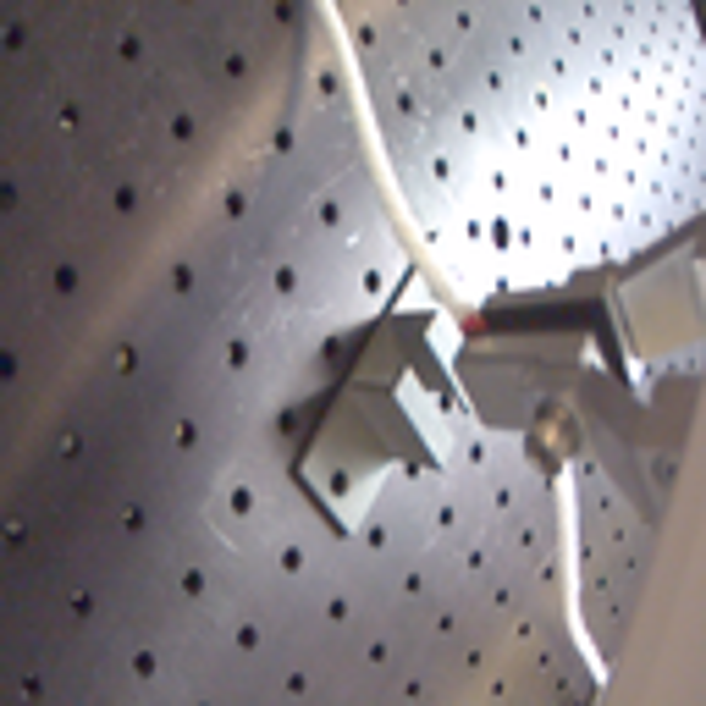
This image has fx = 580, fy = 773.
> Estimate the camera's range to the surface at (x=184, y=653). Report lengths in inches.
Roughly 6.5 in
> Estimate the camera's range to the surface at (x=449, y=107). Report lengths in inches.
Roughly 8.9 in
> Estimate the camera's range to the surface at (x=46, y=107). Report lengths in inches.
Roughly 5.5 in
